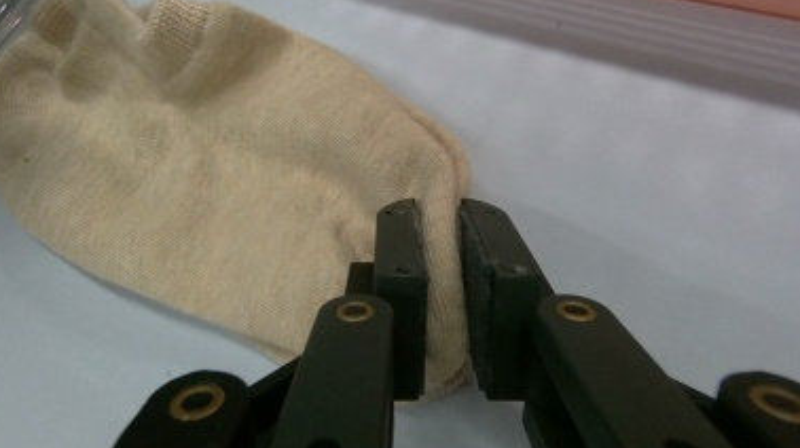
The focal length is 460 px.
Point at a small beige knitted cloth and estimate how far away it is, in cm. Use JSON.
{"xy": [197, 153], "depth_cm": 12.3}
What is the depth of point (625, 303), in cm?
10.2
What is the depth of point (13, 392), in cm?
12.3
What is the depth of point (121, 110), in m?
0.136
